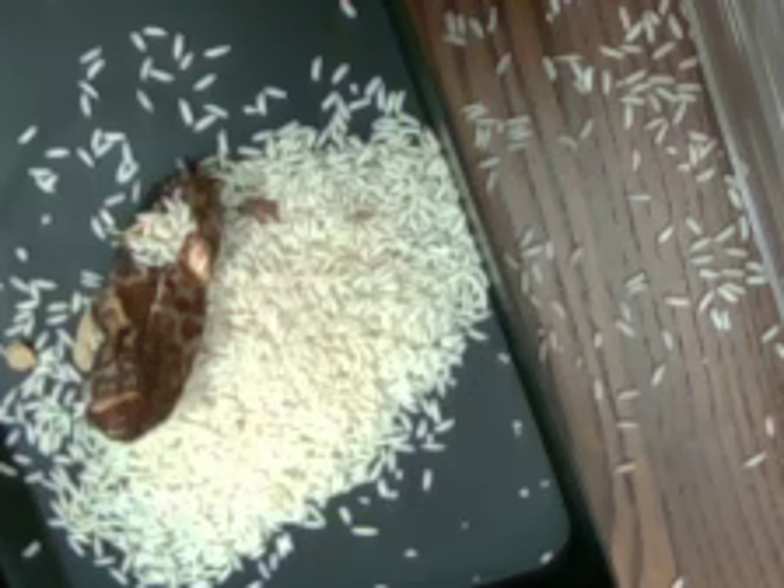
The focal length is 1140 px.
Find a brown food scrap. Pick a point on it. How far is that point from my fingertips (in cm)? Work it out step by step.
Where the fingertips would meet: at (365, 540), depth: about 9.5 cm
Brown food scrap: at (148, 313), depth: about 29.4 cm
Ahead = object depth - fingertip depth = 29.4 - 9.5 = 19.9 cm
Right of the fingertips: about -5.8 cm
Down from the fingertips: about 1.1 cm
Straight-line distance = sqrt(ahead^2 + right^2 + down^2) = sqrt(19.9^2 + (-5.8)^2 + 1.1^2) = 20.8 cm
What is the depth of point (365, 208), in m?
0.31
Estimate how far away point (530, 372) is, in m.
0.31
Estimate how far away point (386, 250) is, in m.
0.31
